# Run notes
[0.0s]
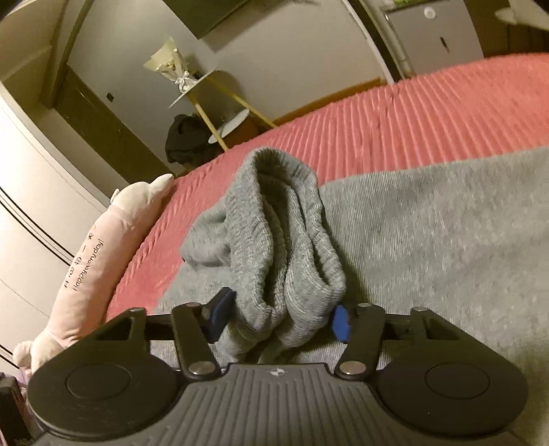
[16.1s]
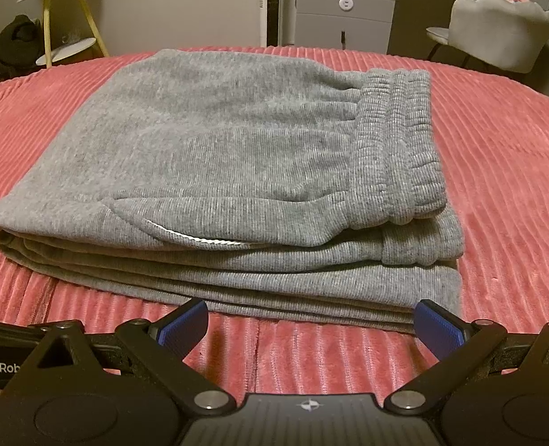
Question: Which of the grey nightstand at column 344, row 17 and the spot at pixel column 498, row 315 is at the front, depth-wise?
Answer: The spot at pixel column 498, row 315

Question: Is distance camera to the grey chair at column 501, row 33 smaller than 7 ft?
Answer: Yes

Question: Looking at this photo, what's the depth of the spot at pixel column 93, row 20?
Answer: 5.0 ft

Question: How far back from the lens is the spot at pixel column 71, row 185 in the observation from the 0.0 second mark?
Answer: 5.0 ft

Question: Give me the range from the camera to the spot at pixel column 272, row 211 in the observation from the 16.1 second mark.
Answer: 0.5 ft

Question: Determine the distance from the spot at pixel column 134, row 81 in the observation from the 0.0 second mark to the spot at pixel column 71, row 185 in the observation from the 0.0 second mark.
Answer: 3.9 ft

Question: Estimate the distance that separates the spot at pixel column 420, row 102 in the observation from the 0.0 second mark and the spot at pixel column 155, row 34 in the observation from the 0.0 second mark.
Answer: 7.1 ft

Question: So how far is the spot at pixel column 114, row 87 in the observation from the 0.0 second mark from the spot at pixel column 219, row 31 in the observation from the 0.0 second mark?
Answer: 4.6 ft

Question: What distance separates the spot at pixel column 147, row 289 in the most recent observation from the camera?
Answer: 0.6 ft

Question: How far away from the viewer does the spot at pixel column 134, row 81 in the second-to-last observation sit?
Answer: 6.1 ft

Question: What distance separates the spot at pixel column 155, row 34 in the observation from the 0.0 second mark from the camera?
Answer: 4.7 ft

